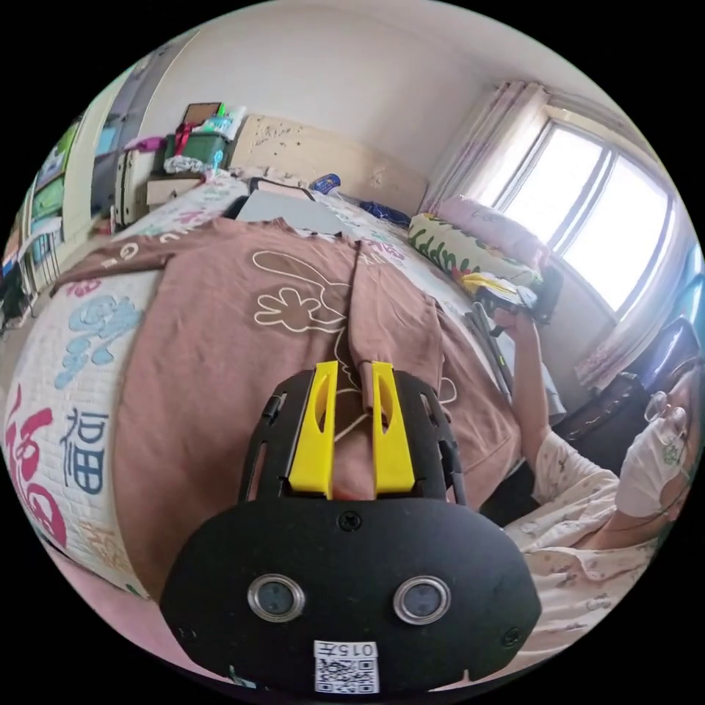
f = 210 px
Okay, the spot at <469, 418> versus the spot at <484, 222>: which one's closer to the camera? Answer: spot at <469, 418>
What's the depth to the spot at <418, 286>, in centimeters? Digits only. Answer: 84.7
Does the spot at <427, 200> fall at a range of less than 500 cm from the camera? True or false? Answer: true
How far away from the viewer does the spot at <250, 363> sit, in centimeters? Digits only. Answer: 27.5
